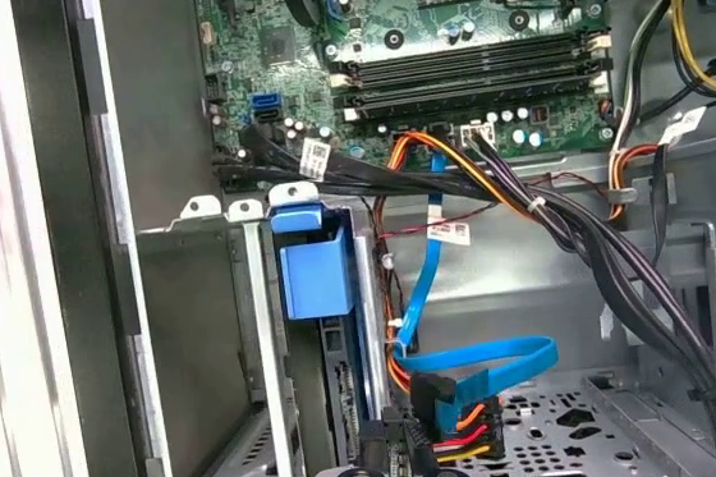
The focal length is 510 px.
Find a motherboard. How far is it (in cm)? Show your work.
Location: (347, 42)
Edge pixels: (202, 50), (606, 50)
Span in the image = 606 − 202 = 404 px
Physical span ≈ 24.2 cm
Distance = focal length × physical span ÷ span in the image = 510 × 24.2 ÷ 404 = 30.5 cm
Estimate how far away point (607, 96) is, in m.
0.299
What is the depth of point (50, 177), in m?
0.167
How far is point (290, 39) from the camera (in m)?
0.313
